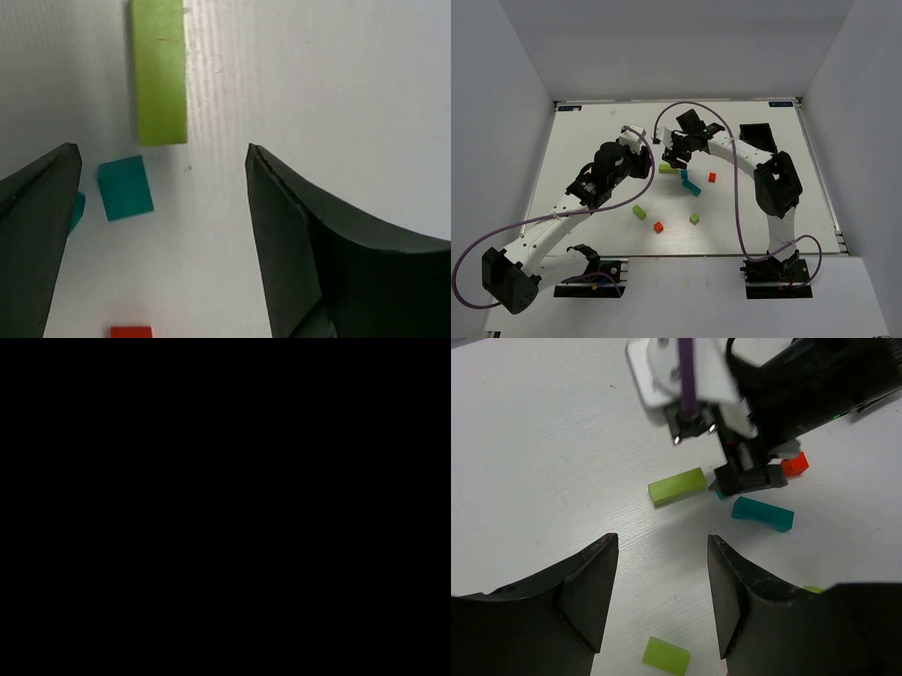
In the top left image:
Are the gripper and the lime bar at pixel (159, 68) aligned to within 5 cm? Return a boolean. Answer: True
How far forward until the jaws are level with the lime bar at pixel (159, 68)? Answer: ~6.4 cm.
